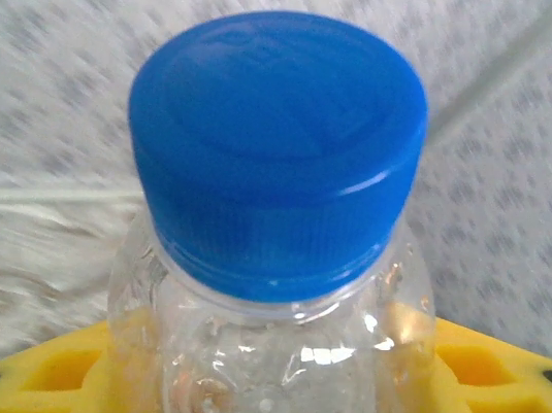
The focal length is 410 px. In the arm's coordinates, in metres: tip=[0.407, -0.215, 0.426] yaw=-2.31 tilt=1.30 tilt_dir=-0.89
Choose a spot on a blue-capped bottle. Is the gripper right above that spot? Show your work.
Blue-capped bottle: pixel (306, 331)
Where the gripper would land: (265, 331)
Offset right in the image ≈ 0.006 m
Offset up in the image ≈ -0.001 m
Image right, in the arm's axes = (cos(yaw), sin(yaw)) = (cos(-2.31), sin(-2.31)) = (-0.674, -0.739)
Image up, in the arm's axes = (-sin(yaw), cos(yaw)) = (0.739, -0.674)
Move = offset right × image right + offset up × image up = 0.006 × (-0.674, -0.739) + (-0.001) × (0.739, -0.674) = (-0.005, -0.004) m
Goal = tip + move = (0.407, -0.215) + (-0.005, -0.004) = (0.402, -0.219) m
Distance to move = √((-0.005)² + (-0.004)²) = 0.006 m
Lined up (within 0.02 m)? 0.006 < 0.02, so yes
